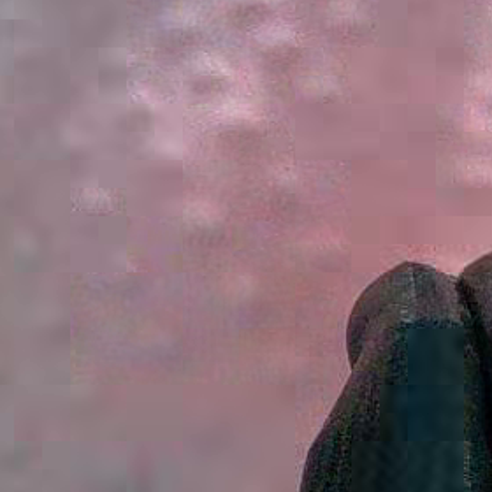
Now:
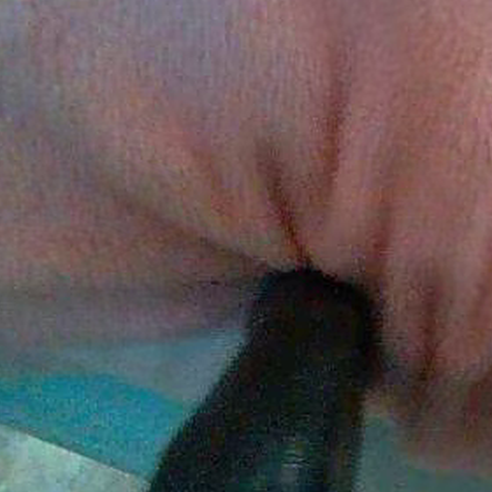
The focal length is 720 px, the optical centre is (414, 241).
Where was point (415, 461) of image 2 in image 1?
out of view
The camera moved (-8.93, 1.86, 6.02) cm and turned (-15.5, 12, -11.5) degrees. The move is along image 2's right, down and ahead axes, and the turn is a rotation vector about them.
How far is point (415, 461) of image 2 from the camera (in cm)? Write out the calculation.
In image 1: out of view, so can't triangulate
Depth ≈ 9.9 cm
